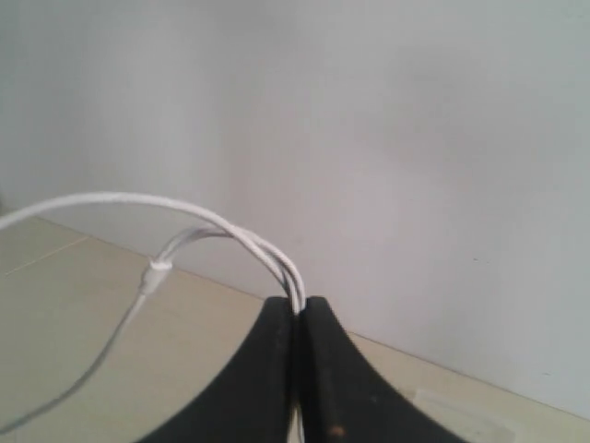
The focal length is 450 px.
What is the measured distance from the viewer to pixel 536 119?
428 mm

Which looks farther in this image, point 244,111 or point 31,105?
point 31,105

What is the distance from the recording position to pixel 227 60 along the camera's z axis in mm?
606

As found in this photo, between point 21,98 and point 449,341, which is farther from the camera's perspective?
point 21,98

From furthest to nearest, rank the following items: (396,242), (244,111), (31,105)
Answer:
(31,105)
(244,111)
(396,242)

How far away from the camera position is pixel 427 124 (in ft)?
1.595

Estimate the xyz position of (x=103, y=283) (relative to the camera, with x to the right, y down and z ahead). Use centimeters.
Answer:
(-34.7, 14.5, 83.7)

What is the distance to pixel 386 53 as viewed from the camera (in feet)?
1.585

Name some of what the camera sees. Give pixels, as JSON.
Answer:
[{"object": "cable", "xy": [212, 216]}]

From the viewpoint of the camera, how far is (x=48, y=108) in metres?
0.896

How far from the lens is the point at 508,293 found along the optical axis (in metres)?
0.512

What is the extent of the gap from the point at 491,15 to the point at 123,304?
2.235 feet

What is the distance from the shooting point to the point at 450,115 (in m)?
0.469

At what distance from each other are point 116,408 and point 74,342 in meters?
0.168

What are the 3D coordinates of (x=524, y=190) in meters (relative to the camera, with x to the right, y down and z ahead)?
(0.231, -0.014, 0.458)

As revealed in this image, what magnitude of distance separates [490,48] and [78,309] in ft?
2.347

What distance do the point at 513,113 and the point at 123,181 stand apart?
0.670 meters

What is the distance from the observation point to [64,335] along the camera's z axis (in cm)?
70.2
